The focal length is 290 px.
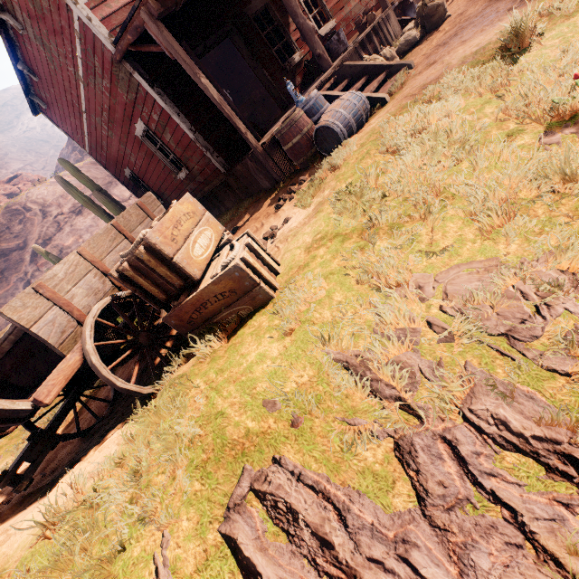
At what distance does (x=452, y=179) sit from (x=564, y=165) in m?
0.79

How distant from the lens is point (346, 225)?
9.43 feet

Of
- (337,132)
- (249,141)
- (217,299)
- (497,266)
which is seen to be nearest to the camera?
(497,266)

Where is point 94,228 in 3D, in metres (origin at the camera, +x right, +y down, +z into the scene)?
(-19.75, -6.19, 29.33)

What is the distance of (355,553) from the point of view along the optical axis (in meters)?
1.33

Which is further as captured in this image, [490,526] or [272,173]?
[272,173]

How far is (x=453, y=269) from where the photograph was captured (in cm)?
208

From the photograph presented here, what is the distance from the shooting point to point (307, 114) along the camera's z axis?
5.43 metres

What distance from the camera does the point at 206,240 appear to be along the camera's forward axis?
3.14 m

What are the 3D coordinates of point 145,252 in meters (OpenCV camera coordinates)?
(-1.28, -0.32, 2.56)

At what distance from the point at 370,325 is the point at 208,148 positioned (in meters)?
6.84

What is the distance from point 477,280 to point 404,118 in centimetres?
263

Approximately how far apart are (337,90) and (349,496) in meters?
7.06

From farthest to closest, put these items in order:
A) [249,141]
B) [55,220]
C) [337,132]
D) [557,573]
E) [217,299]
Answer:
1. [55,220]
2. [249,141]
3. [337,132]
4. [217,299]
5. [557,573]

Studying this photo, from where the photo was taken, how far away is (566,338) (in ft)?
4.78

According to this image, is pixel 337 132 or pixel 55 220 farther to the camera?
pixel 55 220

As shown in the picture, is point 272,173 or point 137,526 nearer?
point 137,526

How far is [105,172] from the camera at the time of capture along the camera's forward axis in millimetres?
33500

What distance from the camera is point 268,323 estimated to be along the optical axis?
2373mm

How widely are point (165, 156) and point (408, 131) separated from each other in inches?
310

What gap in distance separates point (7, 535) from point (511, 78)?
612cm

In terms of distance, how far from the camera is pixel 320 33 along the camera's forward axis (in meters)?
8.83

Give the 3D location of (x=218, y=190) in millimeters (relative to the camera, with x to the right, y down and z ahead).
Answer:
(-2143, -2989, 8734)
